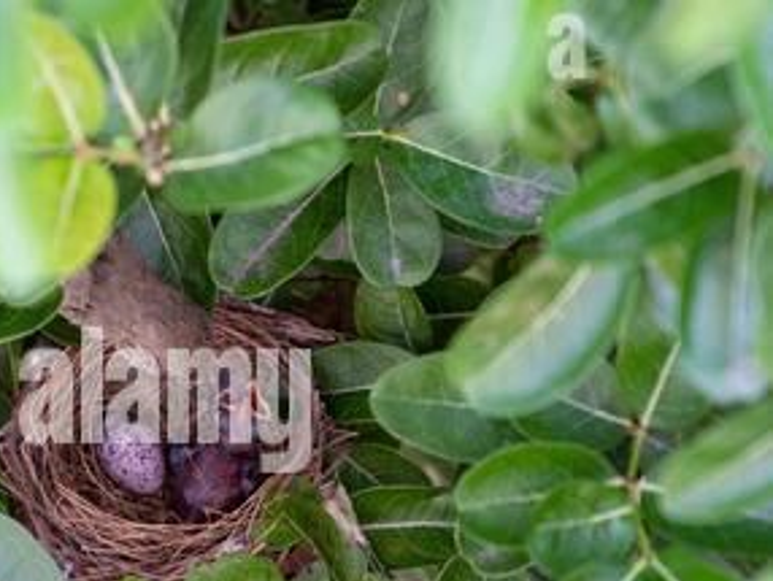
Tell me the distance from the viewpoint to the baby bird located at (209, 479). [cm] 67.6 centimeters.
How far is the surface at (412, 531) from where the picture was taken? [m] 0.557 meters.
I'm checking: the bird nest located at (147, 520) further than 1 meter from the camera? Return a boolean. False
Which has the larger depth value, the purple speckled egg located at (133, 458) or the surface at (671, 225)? The purple speckled egg located at (133, 458).
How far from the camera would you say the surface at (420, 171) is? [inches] 20.6 inches.
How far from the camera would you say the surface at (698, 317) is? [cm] 41.5 centimeters.
